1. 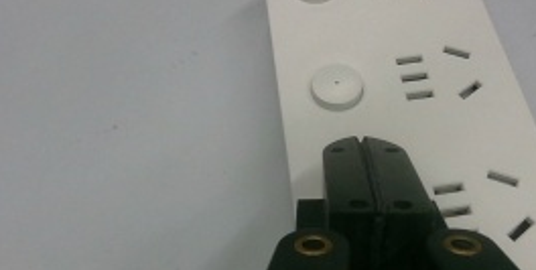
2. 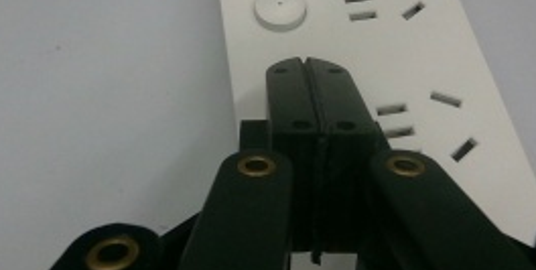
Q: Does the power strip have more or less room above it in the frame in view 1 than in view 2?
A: more
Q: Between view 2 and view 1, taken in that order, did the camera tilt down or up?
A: up
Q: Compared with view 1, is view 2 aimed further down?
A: yes
